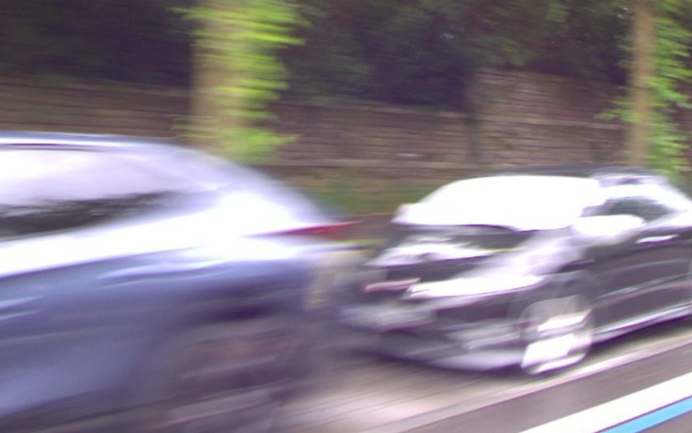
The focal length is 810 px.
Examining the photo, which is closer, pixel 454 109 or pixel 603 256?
pixel 603 256

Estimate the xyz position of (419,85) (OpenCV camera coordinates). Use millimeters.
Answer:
(1647, -2810, 18020)

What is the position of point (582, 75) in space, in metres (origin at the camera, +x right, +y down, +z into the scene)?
(6.88, -3.97, 23.64)

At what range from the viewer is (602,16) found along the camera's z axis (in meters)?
21.1

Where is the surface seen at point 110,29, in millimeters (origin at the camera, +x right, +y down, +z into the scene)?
(-3913, -2970, 13195)

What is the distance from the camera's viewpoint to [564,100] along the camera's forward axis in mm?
20908

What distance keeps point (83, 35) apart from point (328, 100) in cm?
470

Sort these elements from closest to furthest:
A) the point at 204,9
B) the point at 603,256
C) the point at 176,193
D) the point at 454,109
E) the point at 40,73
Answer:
the point at 176,193
the point at 603,256
the point at 204,9
the point at 40,73
the point at 454,109

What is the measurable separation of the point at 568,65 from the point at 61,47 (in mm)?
14125

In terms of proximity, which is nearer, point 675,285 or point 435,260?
point 435,260

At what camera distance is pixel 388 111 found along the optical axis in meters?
16.7

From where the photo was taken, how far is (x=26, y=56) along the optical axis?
40.7 ft

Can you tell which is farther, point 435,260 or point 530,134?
point 530,134

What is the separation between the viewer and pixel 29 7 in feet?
39.1

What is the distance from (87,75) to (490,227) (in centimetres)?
864

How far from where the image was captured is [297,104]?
15185 millimetres

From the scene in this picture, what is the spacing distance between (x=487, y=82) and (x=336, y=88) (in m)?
4.01

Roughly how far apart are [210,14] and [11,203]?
450 cm

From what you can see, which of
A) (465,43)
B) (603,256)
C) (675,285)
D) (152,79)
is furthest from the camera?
(465,43)

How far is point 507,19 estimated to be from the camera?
16464 mm

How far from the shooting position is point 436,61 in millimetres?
17641

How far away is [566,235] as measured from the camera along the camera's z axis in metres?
5.83

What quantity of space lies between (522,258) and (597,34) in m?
21.0
